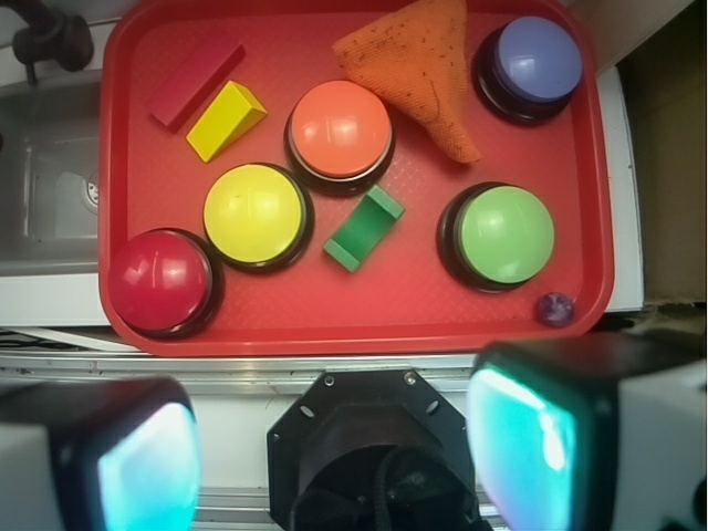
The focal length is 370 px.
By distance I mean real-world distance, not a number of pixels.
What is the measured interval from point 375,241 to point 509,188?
0.106 metres

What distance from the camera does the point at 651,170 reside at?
11.79 inches

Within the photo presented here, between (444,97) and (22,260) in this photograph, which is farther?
(22,260)

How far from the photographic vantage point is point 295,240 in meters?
0.271

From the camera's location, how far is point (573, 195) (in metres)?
0.300

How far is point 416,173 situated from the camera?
297 mm

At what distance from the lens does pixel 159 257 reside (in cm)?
26.1

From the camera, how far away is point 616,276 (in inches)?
11.88

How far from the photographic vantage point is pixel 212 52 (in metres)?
0.285

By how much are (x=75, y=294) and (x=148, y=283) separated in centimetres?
9.4

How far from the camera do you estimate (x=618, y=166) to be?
1.009 ft

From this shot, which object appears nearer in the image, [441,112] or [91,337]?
[441,112]

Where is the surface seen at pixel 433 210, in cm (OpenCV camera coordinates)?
(7.9, -4.9, 29.6)

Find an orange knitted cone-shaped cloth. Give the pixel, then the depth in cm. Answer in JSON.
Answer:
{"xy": [426, 68], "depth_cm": 24.4}

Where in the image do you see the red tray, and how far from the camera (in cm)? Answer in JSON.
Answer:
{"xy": [132, 144], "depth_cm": 29.4}

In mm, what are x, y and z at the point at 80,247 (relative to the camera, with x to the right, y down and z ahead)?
(-223, -21, 307)

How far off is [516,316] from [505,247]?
69mm

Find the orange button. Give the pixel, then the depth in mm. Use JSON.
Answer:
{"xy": [339, 129], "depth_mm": 260}

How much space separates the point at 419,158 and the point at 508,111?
81 mm
